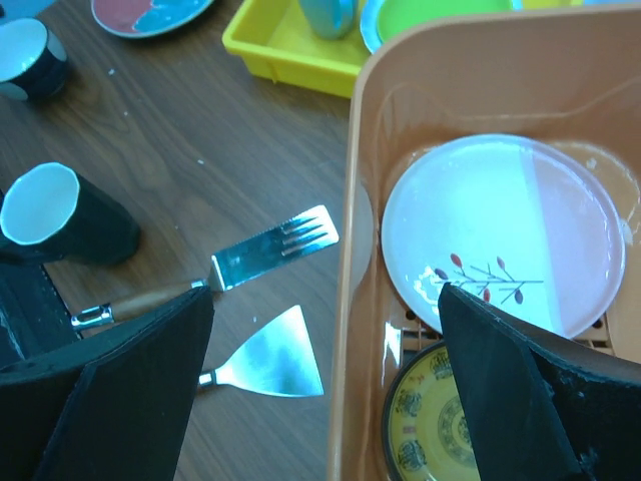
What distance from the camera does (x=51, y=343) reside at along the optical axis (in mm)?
435

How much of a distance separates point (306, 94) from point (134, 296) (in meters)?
0.31

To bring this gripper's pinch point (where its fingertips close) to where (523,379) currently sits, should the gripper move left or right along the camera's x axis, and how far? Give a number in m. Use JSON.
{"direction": "right", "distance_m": 0.044}

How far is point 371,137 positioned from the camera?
30.8cm

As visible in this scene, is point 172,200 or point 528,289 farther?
point 172,200

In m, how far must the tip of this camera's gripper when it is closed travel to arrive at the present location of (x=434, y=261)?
0.24

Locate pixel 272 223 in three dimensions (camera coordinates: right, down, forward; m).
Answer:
(-0.062, -0.025, 0.443)

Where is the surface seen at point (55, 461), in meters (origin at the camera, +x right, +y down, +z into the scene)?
(-0.047, 0.037, 0.067)

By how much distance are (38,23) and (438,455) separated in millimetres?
706

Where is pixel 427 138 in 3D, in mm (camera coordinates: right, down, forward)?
(99, -109, 396)

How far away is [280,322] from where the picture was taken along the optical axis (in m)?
0.40

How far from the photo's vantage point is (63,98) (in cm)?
56.7

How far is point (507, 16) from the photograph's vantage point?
27.7 cm

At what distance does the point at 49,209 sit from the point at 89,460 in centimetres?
39.4

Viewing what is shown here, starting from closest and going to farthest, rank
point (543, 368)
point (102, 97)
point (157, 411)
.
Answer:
1. point (543, 368)
2. point (157, 411)
3. point (102, 97)

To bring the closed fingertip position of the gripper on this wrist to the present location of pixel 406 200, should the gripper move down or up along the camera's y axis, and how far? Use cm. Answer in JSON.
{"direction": "up", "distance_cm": 6.2}

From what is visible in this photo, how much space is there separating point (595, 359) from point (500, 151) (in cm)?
34.9

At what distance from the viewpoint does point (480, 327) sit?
109mm

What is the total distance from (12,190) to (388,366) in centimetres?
39.3

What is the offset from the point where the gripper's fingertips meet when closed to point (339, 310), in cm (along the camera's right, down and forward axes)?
(0.8, 1.9, 8.0)

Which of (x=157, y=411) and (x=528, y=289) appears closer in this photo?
(x=157, y=411)

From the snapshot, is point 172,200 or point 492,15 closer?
point 492,15

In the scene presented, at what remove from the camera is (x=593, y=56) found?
299mm

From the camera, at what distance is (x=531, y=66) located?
313mm

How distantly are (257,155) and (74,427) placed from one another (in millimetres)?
434

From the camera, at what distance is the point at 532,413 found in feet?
0.27

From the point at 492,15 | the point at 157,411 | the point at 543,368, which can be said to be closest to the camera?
the point at 543,368
